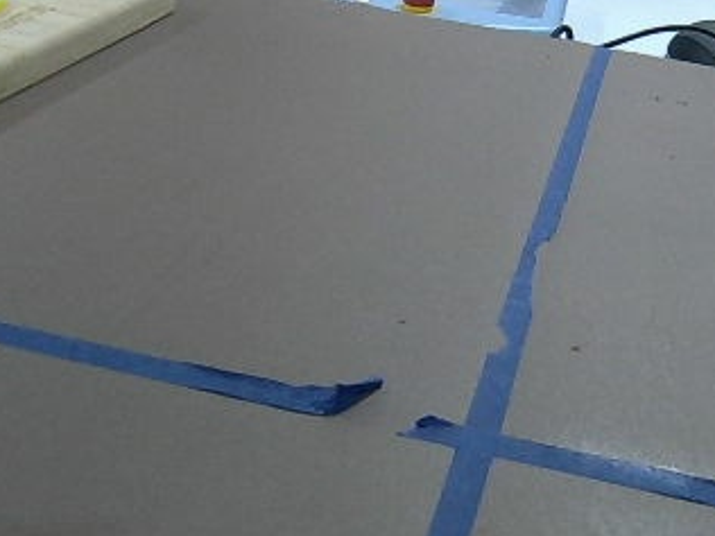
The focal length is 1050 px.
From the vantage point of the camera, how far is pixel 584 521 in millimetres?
252

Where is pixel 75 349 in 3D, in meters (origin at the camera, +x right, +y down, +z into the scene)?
(-0.080, 0.023, 0.301)

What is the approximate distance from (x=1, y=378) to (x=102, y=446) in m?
0.041

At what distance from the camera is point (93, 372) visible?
11.50 inches

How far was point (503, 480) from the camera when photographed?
26.4 cm

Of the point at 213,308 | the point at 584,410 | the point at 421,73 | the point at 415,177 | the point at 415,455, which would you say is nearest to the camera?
the point at 415,455

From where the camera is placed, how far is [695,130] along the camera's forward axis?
20.04 inches

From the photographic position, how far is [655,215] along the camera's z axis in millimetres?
417

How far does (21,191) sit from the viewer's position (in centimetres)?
38.7

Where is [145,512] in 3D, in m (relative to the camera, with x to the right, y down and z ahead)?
(-0.049, 0.057, 0.244)

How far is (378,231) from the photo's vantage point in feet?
1.258

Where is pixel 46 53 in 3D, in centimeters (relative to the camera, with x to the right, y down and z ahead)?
(-13.6, -9.4, 48.0)

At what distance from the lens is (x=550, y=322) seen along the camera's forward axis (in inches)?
13.24

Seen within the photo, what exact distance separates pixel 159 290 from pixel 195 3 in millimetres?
321

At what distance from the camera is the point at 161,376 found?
293mm

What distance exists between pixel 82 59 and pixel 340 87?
0.122 meters

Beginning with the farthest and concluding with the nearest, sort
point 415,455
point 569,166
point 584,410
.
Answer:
point 569,166 → point 584,410 → point 415,455

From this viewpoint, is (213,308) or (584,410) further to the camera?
(213,308)

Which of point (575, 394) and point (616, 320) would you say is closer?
point (575, 394)

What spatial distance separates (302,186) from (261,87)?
11.0 cm

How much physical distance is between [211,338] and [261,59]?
259 millimetres

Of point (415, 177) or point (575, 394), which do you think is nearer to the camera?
point (575, 394)

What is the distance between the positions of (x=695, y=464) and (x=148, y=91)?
0.309 metres
